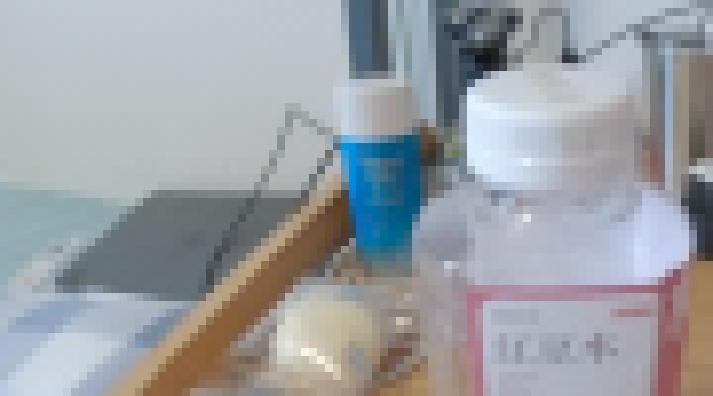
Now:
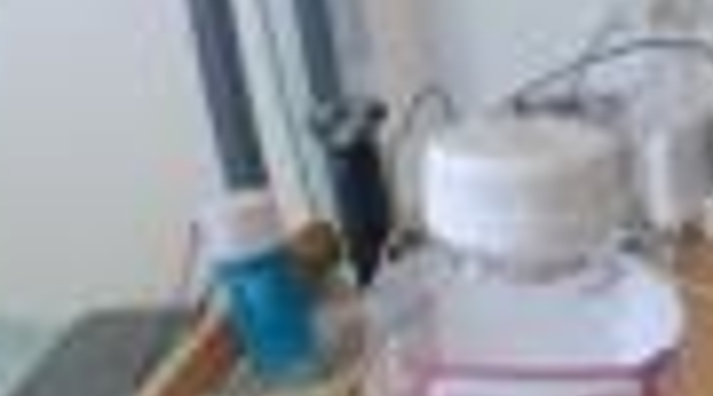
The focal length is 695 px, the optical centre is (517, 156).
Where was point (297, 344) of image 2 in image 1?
[404, 232]
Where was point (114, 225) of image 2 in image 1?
[203, 107]
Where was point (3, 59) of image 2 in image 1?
out of view
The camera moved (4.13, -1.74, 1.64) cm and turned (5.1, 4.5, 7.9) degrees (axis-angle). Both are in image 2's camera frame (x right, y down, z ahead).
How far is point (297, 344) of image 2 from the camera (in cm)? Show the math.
Same point in image 1: (404, 232)
Lens distortion: too large to triangulate
Estimated depth: about 39.5 cm
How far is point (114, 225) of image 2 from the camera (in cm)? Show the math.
Same point in image 1: (203, 107)
Lens distortion: too large to triangulate
Estimated depth: about 70.1 cm
